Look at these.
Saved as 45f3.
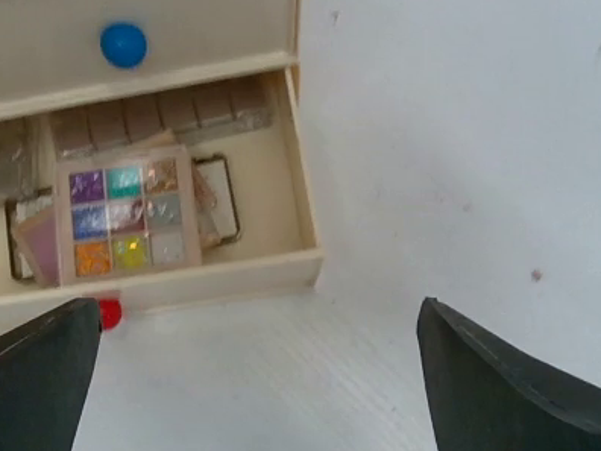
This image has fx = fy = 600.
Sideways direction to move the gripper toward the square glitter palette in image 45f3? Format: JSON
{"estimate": "left"}
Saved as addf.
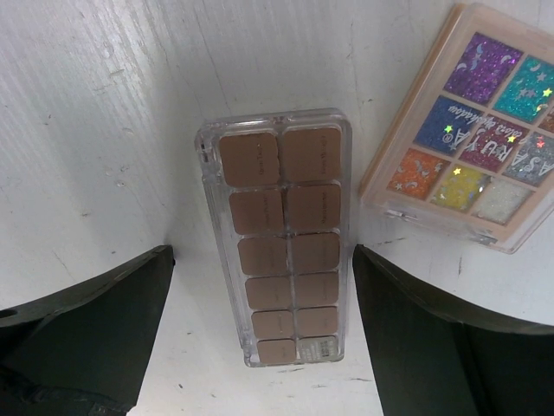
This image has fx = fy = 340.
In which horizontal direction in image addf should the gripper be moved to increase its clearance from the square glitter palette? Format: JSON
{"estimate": "left"}
